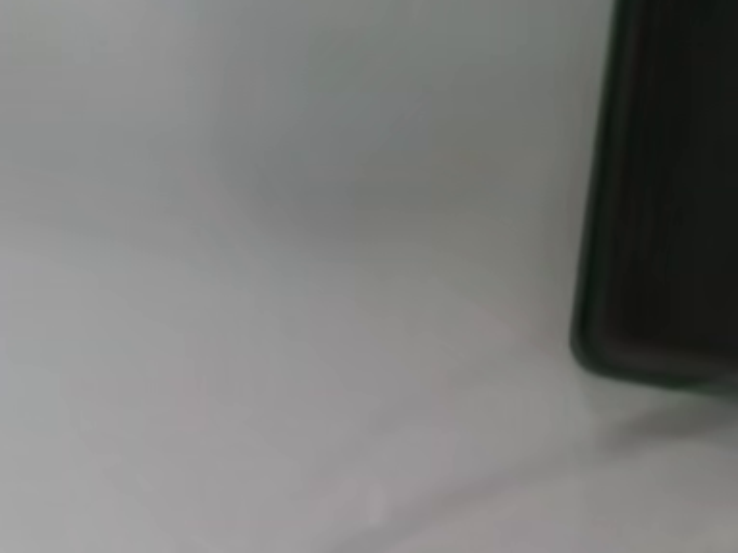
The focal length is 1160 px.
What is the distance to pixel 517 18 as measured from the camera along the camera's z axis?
0.864 ft

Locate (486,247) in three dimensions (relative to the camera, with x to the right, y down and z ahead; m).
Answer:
(0.025, -0.006, 0.251)

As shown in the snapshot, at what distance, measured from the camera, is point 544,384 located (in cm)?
24.4

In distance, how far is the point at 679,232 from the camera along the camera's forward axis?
234 millimetres

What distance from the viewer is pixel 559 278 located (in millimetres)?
248

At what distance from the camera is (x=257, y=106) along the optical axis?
261mm

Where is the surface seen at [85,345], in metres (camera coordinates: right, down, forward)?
(-0.059, 0.014, 0.251)

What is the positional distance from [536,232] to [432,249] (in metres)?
0.023

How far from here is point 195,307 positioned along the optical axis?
9.91 inches

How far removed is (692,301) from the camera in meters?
0.232

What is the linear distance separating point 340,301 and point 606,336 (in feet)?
0.188

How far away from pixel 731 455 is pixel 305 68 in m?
0.125

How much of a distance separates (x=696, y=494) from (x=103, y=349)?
12.7 centimetres

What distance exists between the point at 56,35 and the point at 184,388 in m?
0.086

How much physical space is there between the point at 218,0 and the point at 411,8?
44mm

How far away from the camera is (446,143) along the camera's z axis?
257 mm

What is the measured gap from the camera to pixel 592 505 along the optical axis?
24.0 cm

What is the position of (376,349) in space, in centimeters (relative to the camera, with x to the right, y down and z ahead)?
(0.2, 1.6, 24.8)
